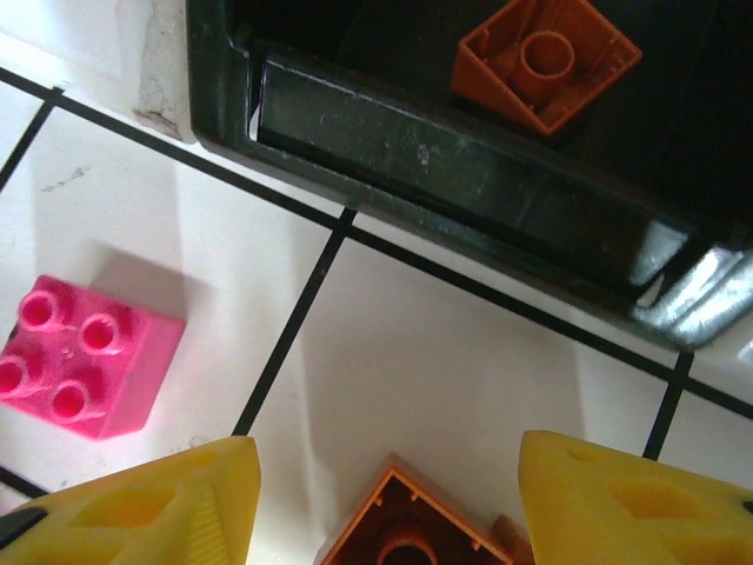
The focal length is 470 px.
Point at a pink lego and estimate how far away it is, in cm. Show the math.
Pixel: (85, 359)
Opposite edges: (61, 425), (108, 298)
Size in the image = √((108 − 61)² + (425 − 298)²) = 135 px
True size ≈ 3.0 cm
Depth = focal length × true size / size in the image = 470 × 3.0 / 135 = 10.4 cm
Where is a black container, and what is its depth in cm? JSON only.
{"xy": [624, 217], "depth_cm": 8.6}
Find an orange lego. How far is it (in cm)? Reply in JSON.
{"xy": [539, 59], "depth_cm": 11.4}
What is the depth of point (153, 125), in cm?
10.9
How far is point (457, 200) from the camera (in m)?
0.096
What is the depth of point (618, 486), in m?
0.069
